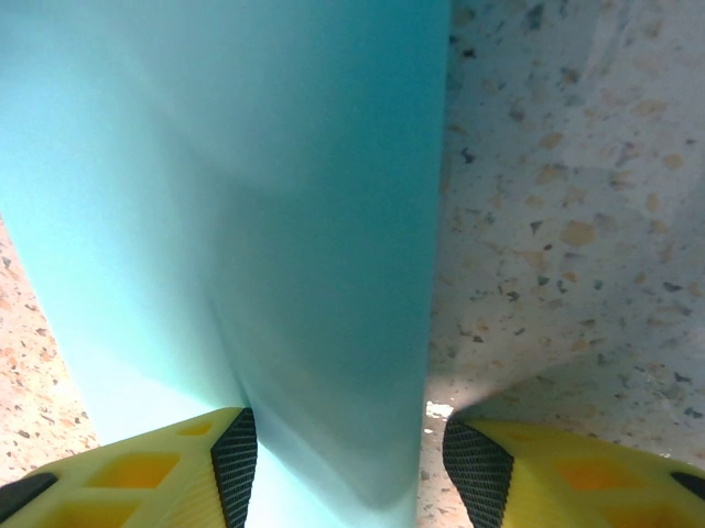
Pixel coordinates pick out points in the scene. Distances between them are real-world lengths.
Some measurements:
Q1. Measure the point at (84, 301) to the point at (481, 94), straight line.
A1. Best guess: 9 cm.

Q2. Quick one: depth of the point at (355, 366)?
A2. Maybe 8 cm.

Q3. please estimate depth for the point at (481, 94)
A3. 6 cm, roughly.

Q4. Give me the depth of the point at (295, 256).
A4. Roughly 7 cm from the viewpoint.

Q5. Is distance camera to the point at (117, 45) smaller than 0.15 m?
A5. Yes

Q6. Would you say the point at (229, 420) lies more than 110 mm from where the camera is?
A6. No

